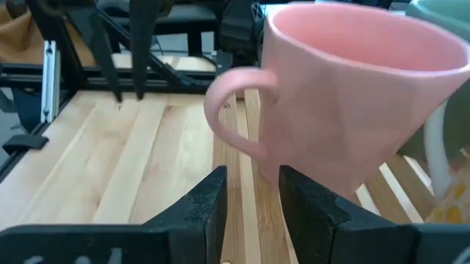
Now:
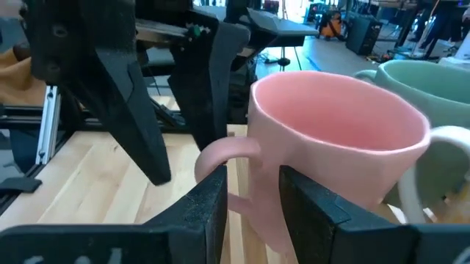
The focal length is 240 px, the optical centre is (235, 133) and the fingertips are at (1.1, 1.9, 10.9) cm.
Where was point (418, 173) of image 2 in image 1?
[447, 119]
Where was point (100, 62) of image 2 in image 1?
out of view
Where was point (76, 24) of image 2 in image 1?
out of view
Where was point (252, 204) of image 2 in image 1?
[264, 149]
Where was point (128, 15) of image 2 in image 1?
out of view
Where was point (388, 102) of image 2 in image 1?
[423, 33]
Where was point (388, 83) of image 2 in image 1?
[424, 16]
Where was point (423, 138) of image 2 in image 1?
[466, 64]
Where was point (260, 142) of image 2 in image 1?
[277, 72]
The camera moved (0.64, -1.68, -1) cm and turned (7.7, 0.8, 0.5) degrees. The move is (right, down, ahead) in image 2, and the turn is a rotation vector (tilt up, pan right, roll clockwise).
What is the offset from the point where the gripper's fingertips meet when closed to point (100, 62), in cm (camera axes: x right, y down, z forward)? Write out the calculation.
Match in image 1: out of view, so can't triangulate
Depth by eye ≈ 9.8 cm
Right of the camera = (x - centre x) · depth / focal length = (100 - 235) · 9.8 / 240 = -5.5 cm
Down from the camera = (y - centre y) · depth / focal length = (62 - 133) · 9.8 / 240 = -2.9 cm
From the fingertips = (right, down, depth) - fingertips = (-5.5, -2.9, 9.8) - (1.1, 1.9, 10.9) = (-6.6, -4.8, -1.1) cm
Is that point where the fingertips would close? no
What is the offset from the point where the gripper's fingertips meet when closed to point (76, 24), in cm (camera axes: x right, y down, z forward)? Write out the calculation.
Match in image 1: out of view, so can't triangulate
Depth by eye ≈ 9.3 cm
Right of the camera ≈ -6.3 cm
Down from the camera ≈ -4.3 cm
From the fingertips = (right, down, depth) - fingertips = (-6.3, -4.3, 9.3) - (1.1, 1.9, 10.9) = (-7.4, -6.2, -1.6) cm
Is that point where the fingertips would close? no
